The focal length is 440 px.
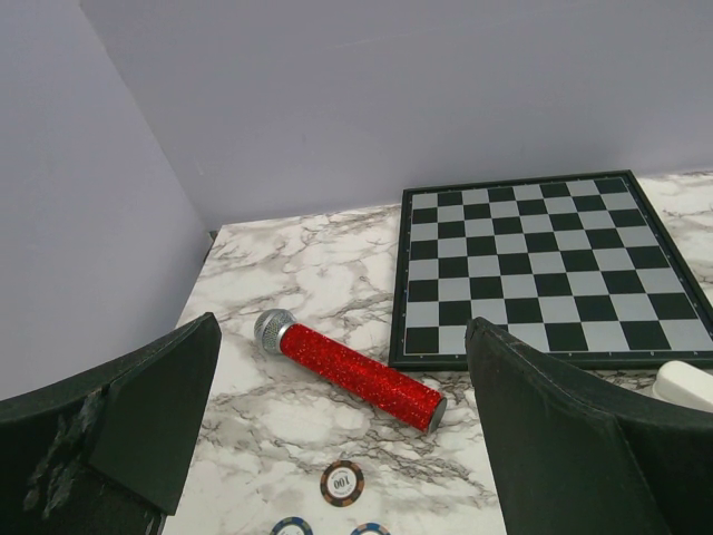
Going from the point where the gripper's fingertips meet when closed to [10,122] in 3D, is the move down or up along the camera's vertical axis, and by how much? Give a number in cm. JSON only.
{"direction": "up", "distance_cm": 16.4}

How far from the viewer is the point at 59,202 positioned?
0.463m

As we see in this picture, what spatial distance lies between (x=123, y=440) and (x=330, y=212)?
0.627m

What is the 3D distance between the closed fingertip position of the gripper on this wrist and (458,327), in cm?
33.7

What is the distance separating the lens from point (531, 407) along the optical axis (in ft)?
0.307

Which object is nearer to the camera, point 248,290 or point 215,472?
point 215,472

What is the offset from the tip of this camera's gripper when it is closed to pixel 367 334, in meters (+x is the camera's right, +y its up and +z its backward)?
(0.015, -0.053, -0.357)

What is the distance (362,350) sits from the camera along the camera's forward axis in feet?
1.610

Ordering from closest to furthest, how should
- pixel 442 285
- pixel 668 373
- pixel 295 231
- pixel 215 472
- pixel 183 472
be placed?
1. pixel 183 472
2. pixel 668 373
3. pixel 215 472
4. pixel 442 285
5. pixel 295 231

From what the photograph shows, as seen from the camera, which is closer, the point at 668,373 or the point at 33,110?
the point at 668,373

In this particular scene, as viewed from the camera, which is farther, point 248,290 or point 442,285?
point 248,290

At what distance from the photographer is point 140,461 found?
0.096 meters

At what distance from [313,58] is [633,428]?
0.577 meters

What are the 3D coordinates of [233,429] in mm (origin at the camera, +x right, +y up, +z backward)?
(-131, -162, -449)

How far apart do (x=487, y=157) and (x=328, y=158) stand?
230 millimetres

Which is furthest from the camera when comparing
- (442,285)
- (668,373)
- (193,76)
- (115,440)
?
(193,76)

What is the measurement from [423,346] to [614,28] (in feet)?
1.402

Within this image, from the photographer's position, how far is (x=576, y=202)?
56.9 cm

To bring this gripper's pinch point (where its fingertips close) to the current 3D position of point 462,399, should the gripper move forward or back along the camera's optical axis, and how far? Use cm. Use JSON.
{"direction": "forward", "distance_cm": 27.7}

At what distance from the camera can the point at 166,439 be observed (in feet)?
0.359

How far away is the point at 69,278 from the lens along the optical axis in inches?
18.36

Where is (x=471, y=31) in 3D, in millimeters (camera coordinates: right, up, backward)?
(133, 285, -513)

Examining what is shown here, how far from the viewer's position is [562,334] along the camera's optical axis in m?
0.432

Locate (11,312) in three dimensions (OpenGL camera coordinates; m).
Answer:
(-0.322, -0.037, -0.399)

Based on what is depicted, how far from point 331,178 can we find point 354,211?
62mm

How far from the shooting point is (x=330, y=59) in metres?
0.547

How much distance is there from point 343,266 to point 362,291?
0.190 ft
